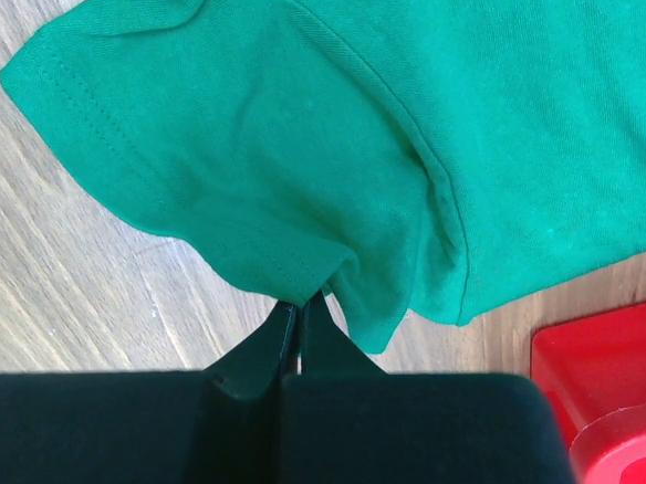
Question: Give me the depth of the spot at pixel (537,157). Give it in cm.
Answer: 17.7

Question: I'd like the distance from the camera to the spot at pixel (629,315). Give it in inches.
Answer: 8.6

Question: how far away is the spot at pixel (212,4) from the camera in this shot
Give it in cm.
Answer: 14.0

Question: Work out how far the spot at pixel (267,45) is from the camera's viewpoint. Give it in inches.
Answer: 5.8

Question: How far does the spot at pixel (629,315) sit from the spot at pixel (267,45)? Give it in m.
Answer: 0.216

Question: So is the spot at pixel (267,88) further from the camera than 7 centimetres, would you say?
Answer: Yes.

